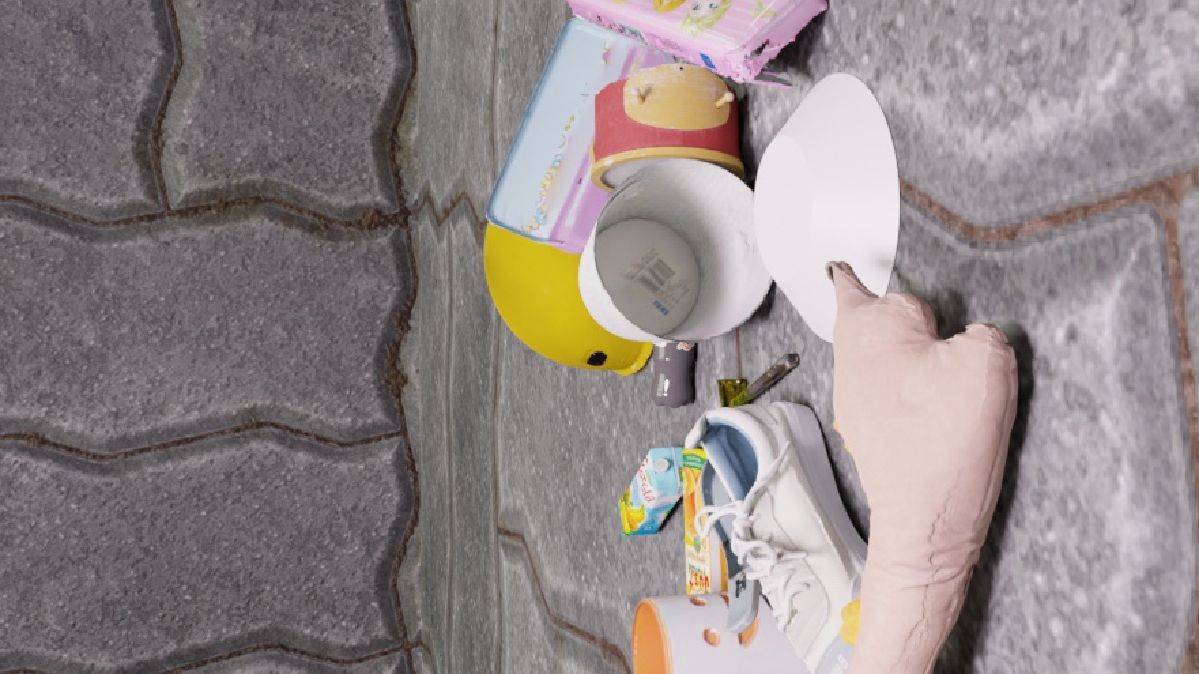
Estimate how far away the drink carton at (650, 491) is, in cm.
112.0
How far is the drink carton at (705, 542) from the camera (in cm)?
95.5
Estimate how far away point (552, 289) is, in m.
1.171
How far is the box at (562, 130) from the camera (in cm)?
114.3
